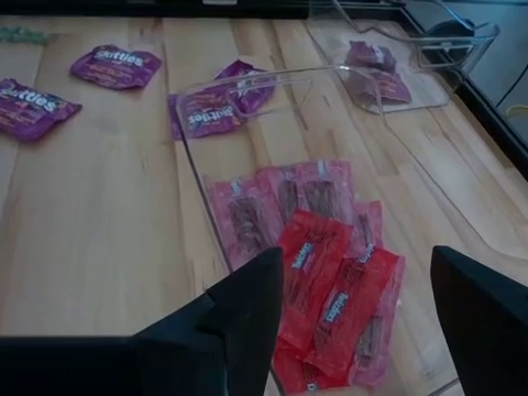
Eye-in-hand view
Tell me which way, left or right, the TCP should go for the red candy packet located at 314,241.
left
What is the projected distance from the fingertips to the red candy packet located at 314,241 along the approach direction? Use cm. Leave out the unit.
17.1
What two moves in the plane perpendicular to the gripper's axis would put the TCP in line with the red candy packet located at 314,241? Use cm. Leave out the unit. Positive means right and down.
(-1.2, 8.1)
